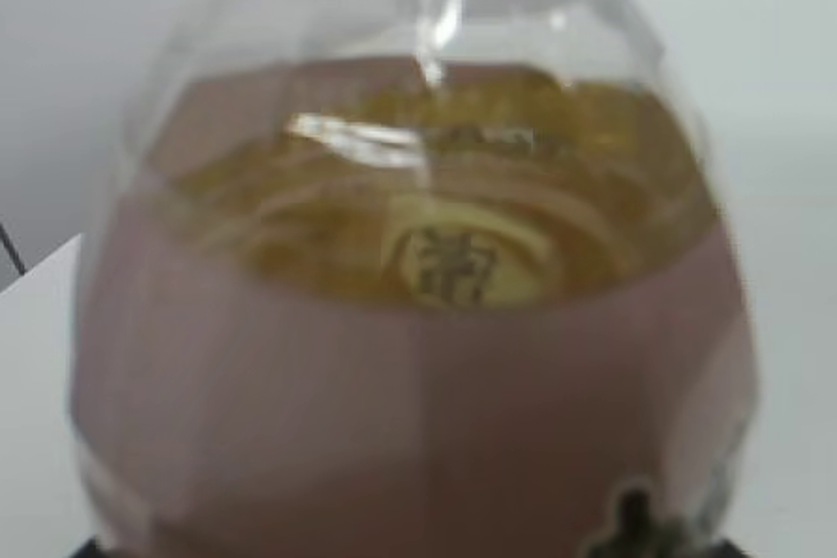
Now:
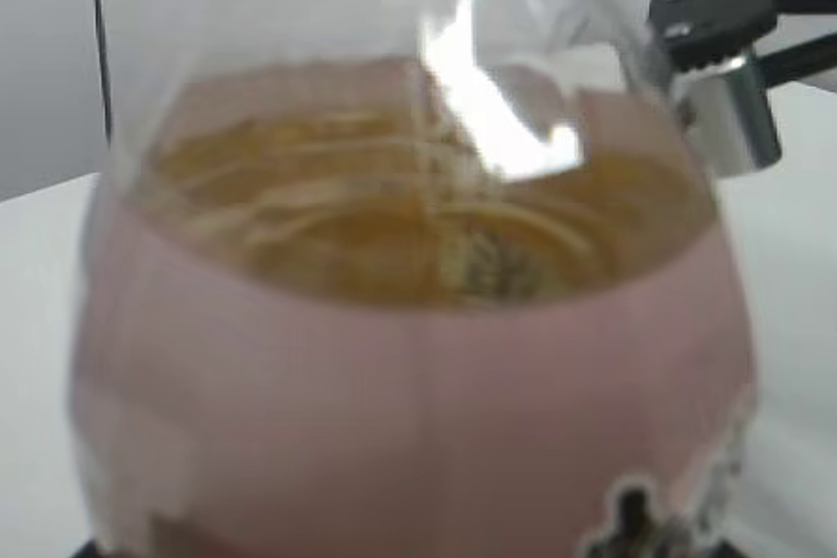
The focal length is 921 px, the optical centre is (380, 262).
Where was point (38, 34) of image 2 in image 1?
out of view
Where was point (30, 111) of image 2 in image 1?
out of view
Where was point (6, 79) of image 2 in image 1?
out of view
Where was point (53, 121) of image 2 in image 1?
out of view
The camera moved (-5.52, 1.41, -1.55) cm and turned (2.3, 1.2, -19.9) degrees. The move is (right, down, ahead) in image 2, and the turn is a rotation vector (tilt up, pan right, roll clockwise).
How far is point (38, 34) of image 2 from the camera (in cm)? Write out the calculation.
In image 1: out of view, so can't triangulate
Estimated depth ≈ 49.7 cm
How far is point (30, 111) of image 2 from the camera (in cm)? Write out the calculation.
In image 1: out of view, so can't triangulate
Estimated depth ≈ 51.1 cm
